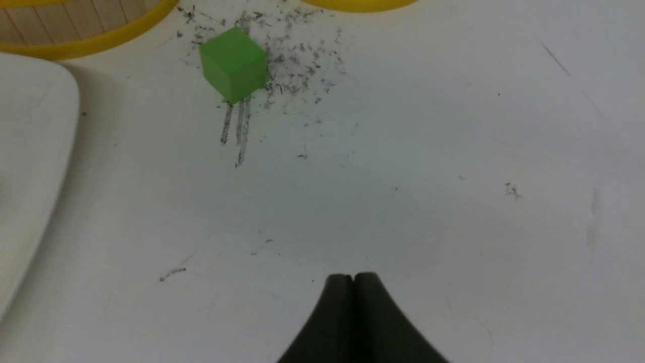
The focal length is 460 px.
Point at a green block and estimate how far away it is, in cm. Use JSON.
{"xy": [234, 57], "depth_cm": 32.3}
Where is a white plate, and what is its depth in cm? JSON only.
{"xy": [39, 87], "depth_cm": 31.1}
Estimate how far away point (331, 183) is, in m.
0.328
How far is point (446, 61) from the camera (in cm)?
39.6
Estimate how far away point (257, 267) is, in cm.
29.3
